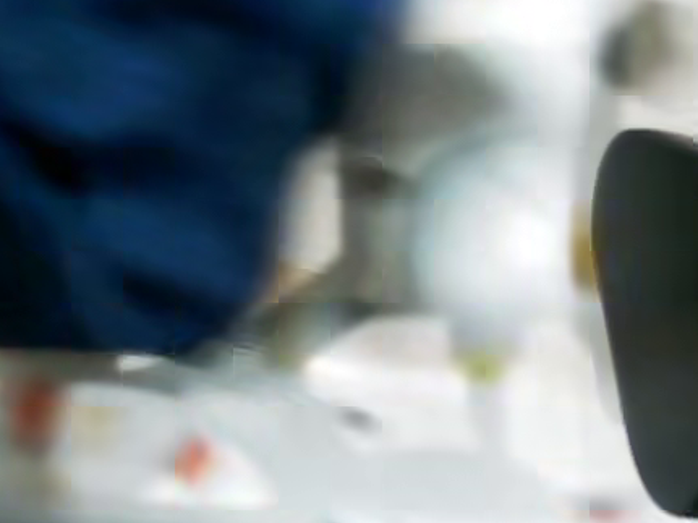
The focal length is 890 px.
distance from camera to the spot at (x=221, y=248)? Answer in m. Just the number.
0.125
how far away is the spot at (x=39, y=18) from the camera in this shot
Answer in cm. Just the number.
11.1
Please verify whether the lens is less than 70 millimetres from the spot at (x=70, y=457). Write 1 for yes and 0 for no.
0
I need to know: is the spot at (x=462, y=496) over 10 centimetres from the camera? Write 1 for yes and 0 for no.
1
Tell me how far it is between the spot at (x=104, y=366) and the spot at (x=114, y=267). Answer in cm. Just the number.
2.1
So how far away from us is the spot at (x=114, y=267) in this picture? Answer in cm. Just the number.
12.3
